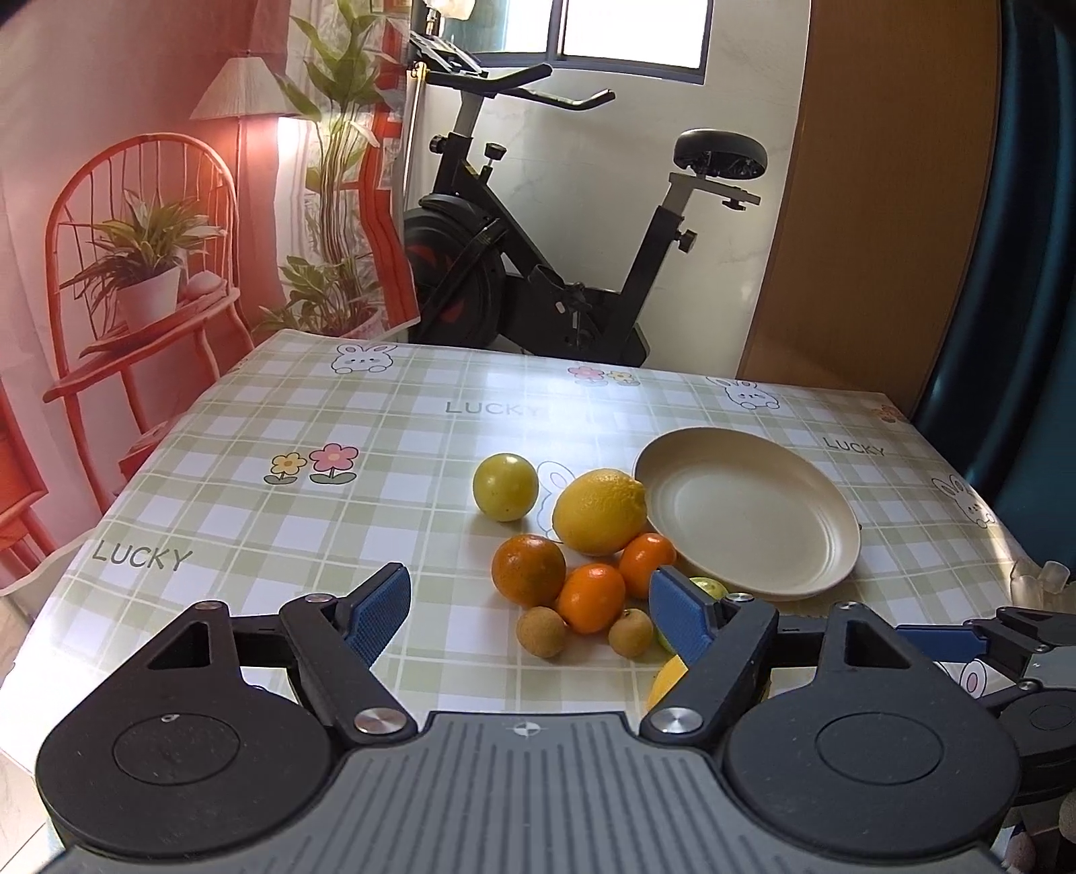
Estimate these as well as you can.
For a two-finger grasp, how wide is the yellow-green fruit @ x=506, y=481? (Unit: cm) Roughly 4.4 centimeters.
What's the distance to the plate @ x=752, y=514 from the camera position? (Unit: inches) Roughly 14.9 inches from the viewpoint.
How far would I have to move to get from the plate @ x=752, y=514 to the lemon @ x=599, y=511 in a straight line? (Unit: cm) I'd say 15.9 centimeters.
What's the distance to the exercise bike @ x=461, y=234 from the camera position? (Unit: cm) The depth is 120.5 centimeters.
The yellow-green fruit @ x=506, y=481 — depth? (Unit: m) Looks like 0.334 meters.
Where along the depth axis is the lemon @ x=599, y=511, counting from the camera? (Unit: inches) The depth is 11.9 inches.
